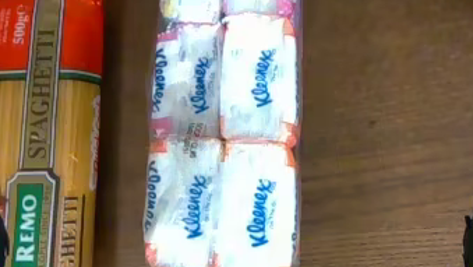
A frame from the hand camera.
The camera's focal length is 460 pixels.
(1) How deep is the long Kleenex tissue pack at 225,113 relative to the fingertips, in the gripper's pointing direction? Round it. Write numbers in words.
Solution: nine centimetres
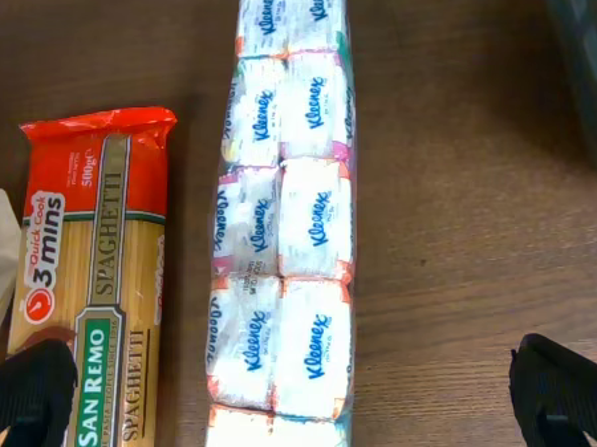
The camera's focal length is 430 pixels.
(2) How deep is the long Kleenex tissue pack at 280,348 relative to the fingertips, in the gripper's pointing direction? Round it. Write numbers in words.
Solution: six centimetres
